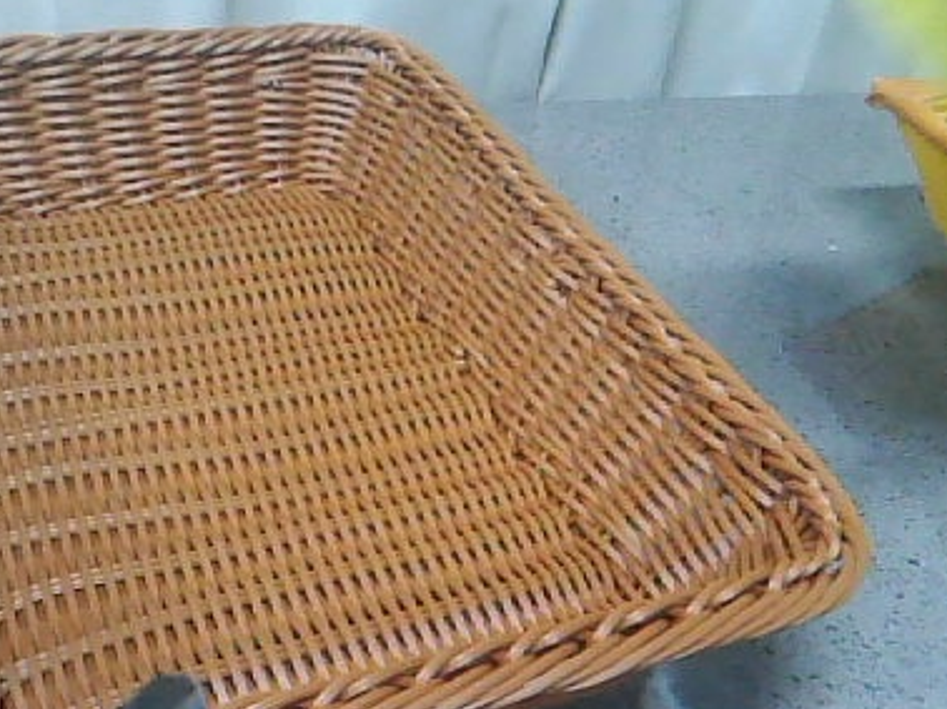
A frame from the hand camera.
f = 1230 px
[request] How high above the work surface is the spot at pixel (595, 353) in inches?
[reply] 1.9
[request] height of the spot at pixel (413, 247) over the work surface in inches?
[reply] 1.0
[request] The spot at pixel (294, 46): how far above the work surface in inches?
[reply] 2.6
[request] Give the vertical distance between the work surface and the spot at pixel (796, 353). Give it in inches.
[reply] 0.0
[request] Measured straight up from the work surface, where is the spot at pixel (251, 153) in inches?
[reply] 1.1
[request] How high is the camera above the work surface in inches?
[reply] 10.3
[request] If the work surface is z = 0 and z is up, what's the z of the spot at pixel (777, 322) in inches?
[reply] 0.0
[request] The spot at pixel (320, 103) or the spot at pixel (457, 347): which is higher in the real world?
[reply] spot at pixel (320, 103)
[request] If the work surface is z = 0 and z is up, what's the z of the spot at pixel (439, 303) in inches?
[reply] 0.8
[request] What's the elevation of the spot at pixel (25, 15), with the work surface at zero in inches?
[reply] 1.5
